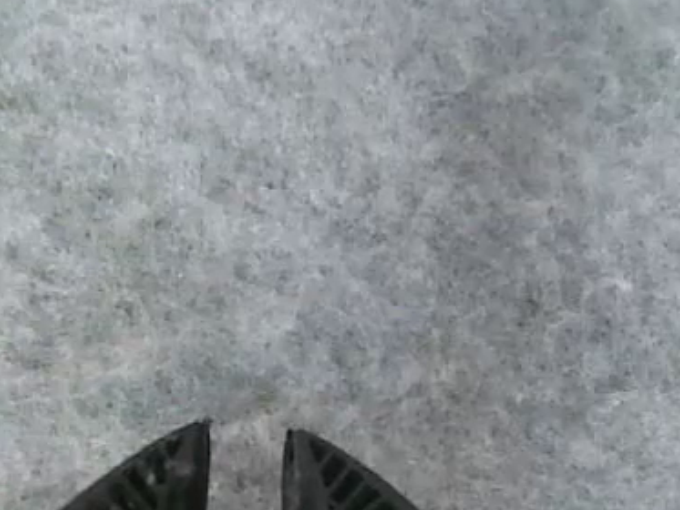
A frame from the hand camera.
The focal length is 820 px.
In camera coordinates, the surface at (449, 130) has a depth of 0.16 m.
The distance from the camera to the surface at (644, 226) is 0.16 m.
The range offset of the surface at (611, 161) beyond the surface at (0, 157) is 0.03 m.
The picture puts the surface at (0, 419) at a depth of 0.13 m.
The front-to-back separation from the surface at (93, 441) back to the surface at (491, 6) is 0.03 m.
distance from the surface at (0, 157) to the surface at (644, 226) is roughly 0.12 m
